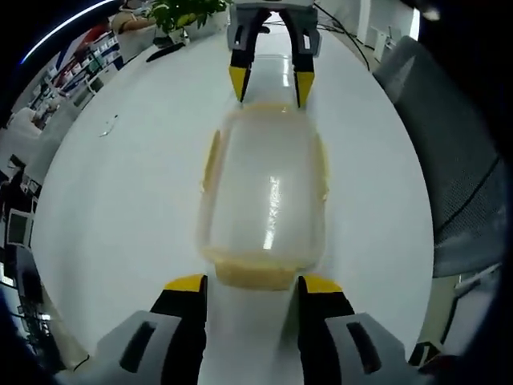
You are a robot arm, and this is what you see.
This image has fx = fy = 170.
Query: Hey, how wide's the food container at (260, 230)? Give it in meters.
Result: 0.118 meters
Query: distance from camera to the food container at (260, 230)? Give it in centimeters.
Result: 14.5 centimeters
